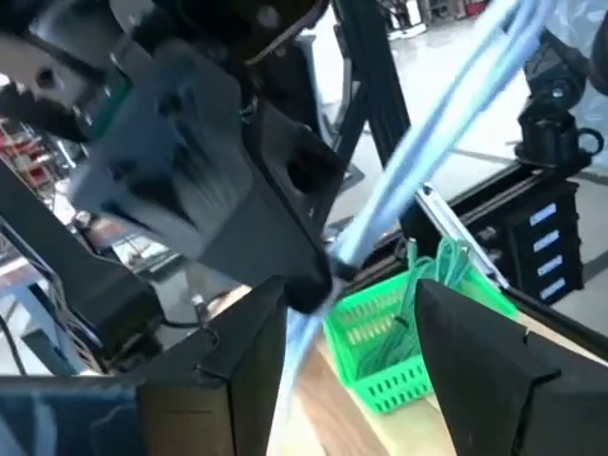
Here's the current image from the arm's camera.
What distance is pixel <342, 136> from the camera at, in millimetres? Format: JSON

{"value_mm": 450}

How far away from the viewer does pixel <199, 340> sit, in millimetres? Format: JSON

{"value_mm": 71}

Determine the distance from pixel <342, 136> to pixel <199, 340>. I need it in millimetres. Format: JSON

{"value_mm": 402}

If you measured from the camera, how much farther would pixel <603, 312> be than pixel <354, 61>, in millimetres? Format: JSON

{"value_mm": 972}

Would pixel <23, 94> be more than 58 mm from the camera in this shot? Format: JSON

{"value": true}

